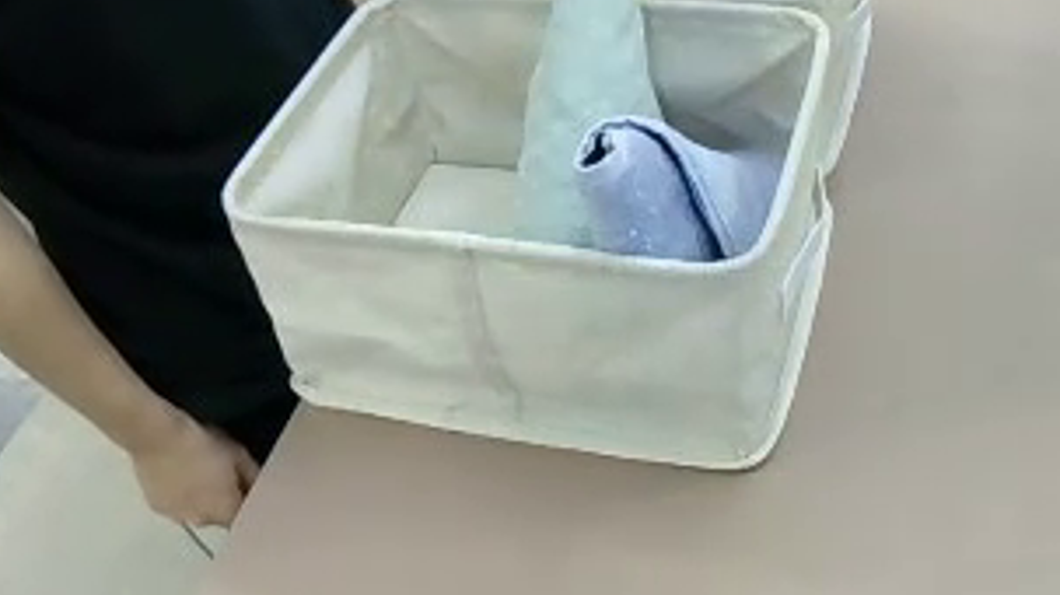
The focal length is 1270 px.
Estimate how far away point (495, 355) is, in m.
0.62
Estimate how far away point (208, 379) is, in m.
0.90
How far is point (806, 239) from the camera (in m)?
0.65
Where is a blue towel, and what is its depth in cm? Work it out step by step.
Pixel: (669, 197)
Endpoints: (670, 255), (681, 133)
Apparent size = sqrt((681 - 670)^2 + (255 - 133)^2) = 122 px
Actual size ≈ 5.6 cm
Distance from the camera = focal length * actual size / apparent size = 1270 * 5.6 / 122 = 58.3 cm
